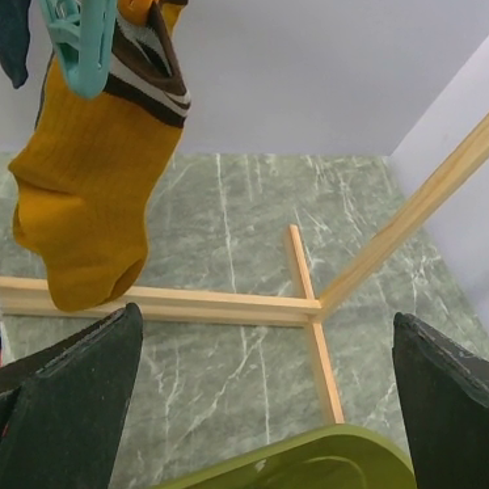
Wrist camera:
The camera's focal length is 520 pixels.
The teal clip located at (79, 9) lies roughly 12.8 cm from the fingertips.
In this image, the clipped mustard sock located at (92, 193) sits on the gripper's left.
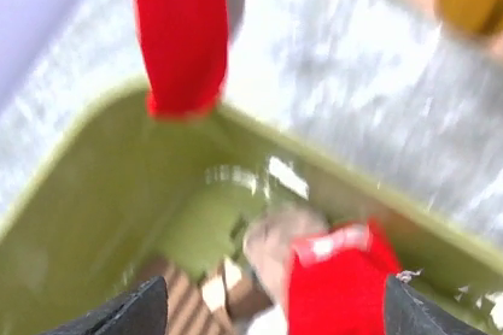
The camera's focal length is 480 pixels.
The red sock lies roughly 20.5 cm from the fingertips.
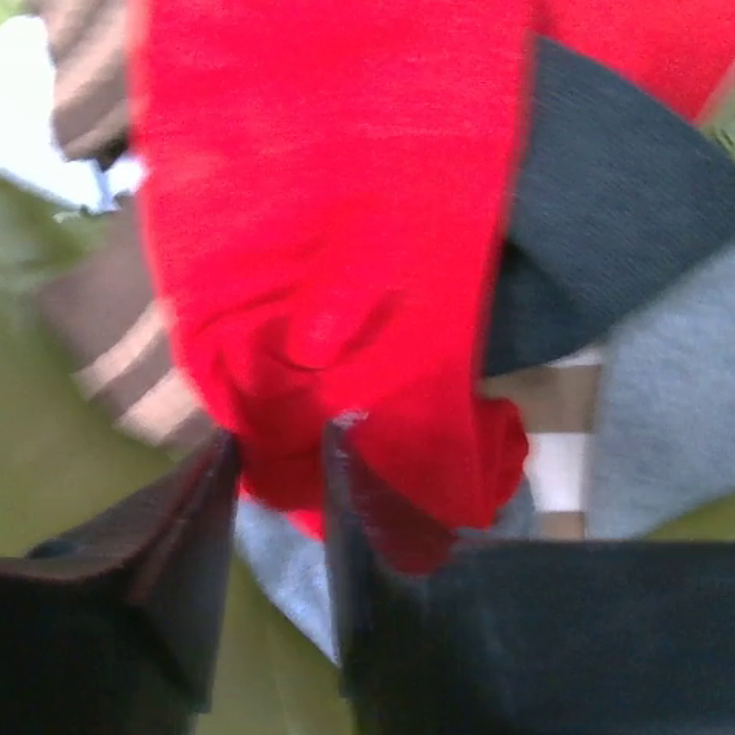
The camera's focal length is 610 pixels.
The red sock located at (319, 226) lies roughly 5.4 cm from the fingertips.
